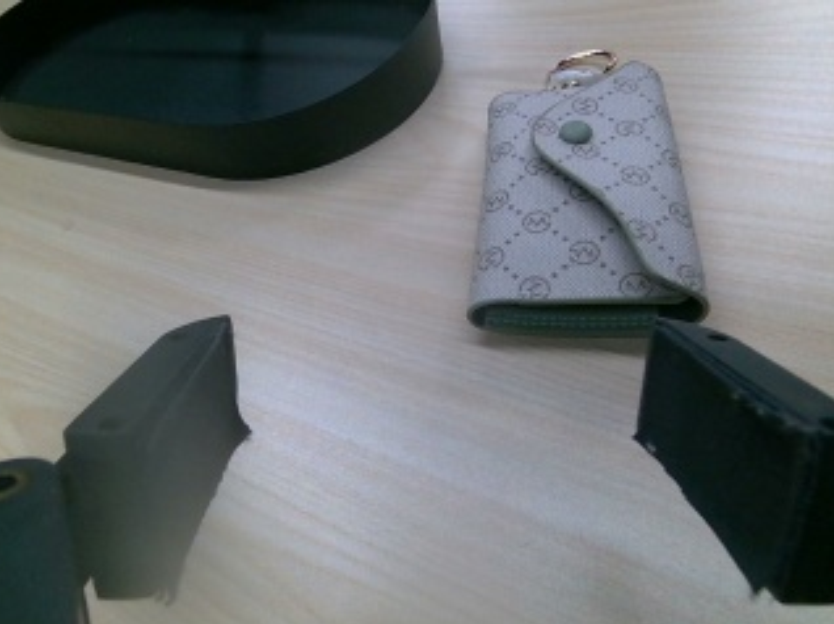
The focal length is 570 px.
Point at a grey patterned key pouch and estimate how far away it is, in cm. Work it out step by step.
Position in the image: (586, 268)
Edges: (483, 192), (685, 192)
Size in pixels = 685 - 483 = 202 px
Real size ≈ 6.1 cm
Depth = focal length * real size / size in pixels = 570 * 6.1 / 202 = 17.2 cm
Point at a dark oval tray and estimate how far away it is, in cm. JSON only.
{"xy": [234, 90], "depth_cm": 29.7}
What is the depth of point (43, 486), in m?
0.061
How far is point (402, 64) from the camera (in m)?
0.239
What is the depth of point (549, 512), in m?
0.145
